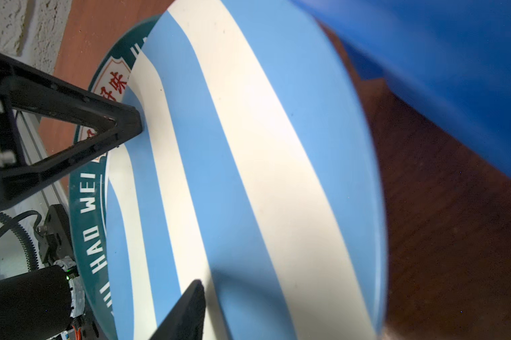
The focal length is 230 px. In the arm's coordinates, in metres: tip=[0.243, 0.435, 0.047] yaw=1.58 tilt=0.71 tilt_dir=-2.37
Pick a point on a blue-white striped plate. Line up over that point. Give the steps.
Blue-white striped plate: at (244, 194)
Where the gripper would land: (259, 291)
Gap right in the image ≈ -0.001 m
Gap up in the image ≈ 0.039 m
Image right, in the arm's axes = (cos(yaw), sin(yaw)) = (cos(1.58), sin(1.58)) = (-0.009, 1.000)
Image up, in the arm's axes = (-sin(yaw), cos(yaw)) = (-1.000, -0.009)
Move = gap right × image right + gap up × image up = -0.001 × (-0.009, 1.000) + 0.039 × (-1.000, -0.009) = (-0.039, -0.001) m
Goal = tip + move = (0.243, 0.435) + (-0.039, -0.001) = (0.204, 0.434) m
Length of the move = √((-0.039)² + (-0.001)²) = 0.039 m
Lined up already (within 0.02 m)? 0.039 ≥ 0.02, so no
